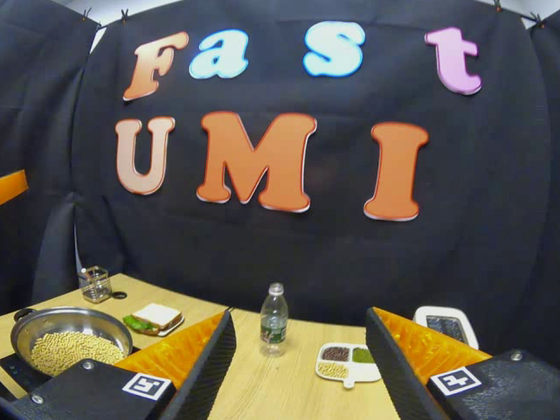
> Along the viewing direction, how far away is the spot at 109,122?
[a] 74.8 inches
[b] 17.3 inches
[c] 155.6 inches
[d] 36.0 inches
d
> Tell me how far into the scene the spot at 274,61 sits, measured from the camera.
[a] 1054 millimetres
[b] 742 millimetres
b
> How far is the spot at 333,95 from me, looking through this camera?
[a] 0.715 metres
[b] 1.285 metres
a
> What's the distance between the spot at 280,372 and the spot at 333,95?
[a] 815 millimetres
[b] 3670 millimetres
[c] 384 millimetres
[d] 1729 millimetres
a
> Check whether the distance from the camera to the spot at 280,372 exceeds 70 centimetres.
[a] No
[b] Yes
a
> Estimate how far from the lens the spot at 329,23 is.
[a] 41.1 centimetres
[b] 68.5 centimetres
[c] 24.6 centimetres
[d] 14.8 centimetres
b
